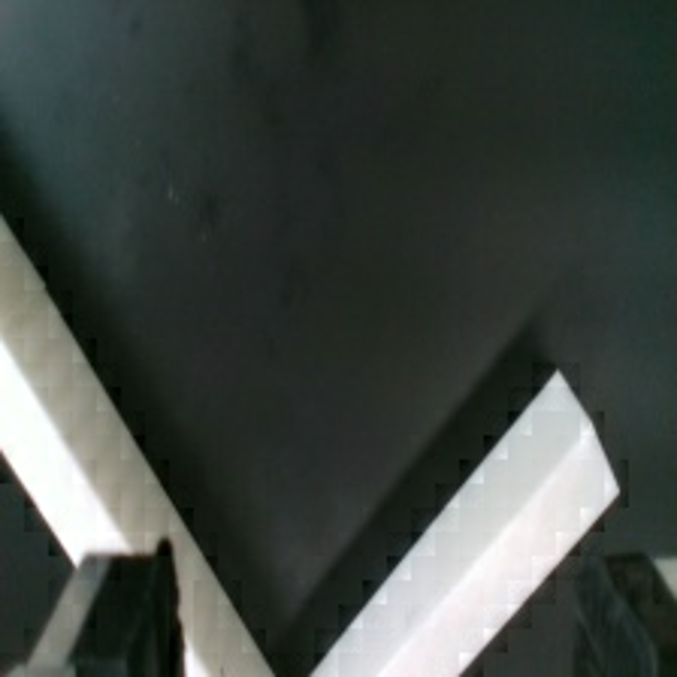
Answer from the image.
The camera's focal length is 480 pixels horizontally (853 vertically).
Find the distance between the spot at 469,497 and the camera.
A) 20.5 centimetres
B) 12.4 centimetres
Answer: A
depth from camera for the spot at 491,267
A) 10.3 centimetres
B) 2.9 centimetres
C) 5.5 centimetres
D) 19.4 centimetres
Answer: D
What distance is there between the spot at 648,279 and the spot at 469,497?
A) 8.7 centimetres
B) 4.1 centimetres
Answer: A
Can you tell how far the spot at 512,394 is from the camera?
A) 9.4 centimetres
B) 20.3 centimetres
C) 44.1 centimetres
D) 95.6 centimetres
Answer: B
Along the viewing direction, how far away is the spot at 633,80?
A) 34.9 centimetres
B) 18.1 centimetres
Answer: B
